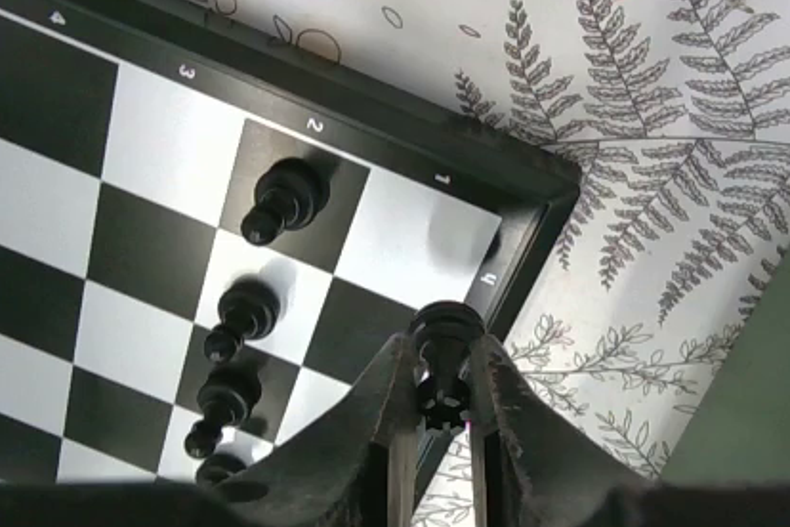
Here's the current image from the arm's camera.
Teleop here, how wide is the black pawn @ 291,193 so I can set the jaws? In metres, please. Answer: Something like 0.014 m.
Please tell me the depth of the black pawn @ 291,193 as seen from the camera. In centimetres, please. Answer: Roughly 17.2 cm.
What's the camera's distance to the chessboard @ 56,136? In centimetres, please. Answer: 18.3 cm from the camera.
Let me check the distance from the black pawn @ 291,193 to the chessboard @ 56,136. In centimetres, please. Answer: About 6.3 cm, straight-line.
